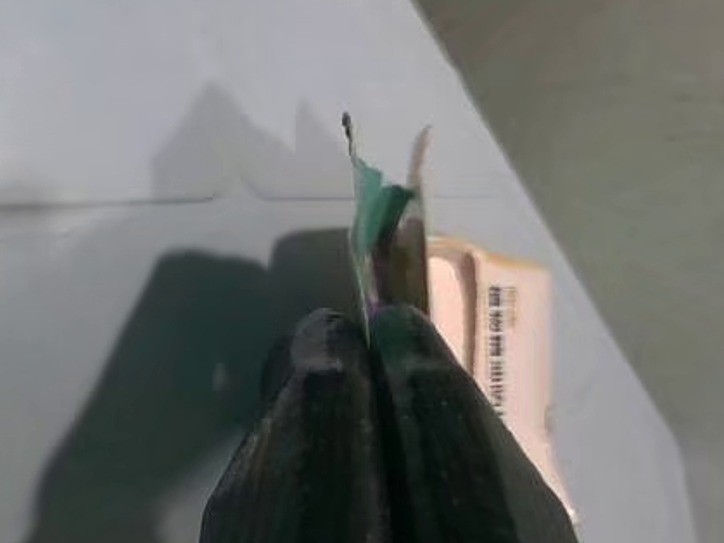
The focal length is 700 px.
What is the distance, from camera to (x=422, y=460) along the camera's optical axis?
2.63 inches

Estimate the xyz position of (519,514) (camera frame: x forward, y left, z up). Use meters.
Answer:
(0.064, -0.014, -0.022)

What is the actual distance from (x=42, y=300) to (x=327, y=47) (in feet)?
0.447

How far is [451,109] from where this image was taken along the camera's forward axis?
0.971ft

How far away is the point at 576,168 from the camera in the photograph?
0.902 m

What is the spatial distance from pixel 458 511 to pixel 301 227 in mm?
112

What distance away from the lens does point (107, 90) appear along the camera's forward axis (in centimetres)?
12.3

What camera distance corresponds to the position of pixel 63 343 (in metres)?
0.098

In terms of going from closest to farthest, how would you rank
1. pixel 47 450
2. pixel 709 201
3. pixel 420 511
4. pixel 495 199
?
pixel 420 511, pixel 47 450, pixel 495 199, pixel 709 201

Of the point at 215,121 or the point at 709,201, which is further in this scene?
the point at 709,201

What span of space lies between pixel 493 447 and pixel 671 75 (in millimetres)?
949

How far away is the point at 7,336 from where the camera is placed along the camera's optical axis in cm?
9.2

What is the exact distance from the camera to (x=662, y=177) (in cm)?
88.0

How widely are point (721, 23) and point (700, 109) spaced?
11.4 centimetres

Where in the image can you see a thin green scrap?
[374,204]

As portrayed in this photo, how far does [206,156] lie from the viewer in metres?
0.143

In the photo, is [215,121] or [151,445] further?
[215,121]

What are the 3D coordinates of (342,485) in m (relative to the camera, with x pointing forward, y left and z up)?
(0.062, 0.002, -0.019)
